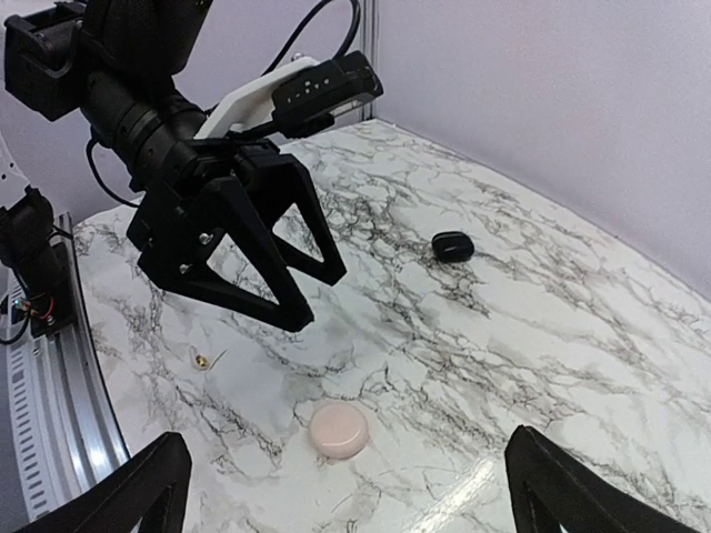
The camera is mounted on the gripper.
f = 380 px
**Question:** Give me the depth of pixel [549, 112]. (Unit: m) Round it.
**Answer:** Pixel [549, 112] sits about 0.57 metres away.

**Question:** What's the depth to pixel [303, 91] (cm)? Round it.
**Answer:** Around 17 centimetres.

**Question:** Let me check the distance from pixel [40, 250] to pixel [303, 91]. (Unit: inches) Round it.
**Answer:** It comes to 17 inches.

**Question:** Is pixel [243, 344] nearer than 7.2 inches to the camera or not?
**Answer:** no

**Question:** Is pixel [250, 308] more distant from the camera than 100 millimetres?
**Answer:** yes

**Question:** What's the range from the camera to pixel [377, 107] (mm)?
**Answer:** 905 millimetres or so.

